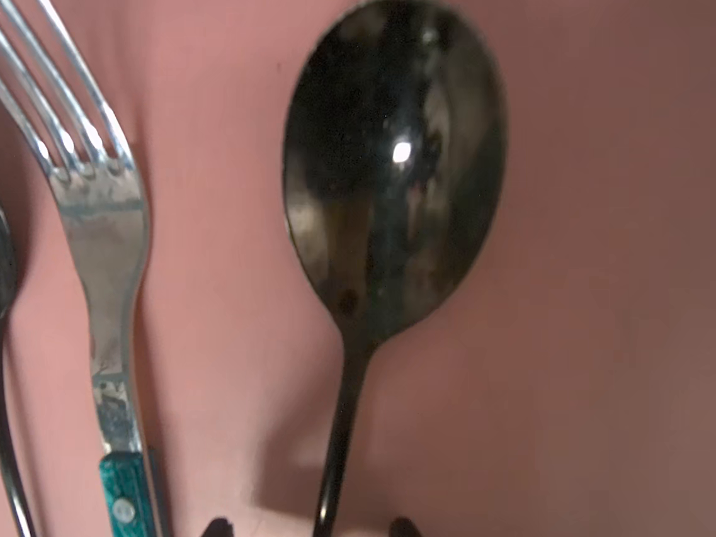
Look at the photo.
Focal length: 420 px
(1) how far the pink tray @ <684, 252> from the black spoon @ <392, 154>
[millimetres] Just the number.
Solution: 55
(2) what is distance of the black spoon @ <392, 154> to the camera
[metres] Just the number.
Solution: 0.076
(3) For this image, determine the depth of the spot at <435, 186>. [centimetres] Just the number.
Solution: 7.6
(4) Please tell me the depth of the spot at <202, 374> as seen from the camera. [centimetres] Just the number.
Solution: 9.9
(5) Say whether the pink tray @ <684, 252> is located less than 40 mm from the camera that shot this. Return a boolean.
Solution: false
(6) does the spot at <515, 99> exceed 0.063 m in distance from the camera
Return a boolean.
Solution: true
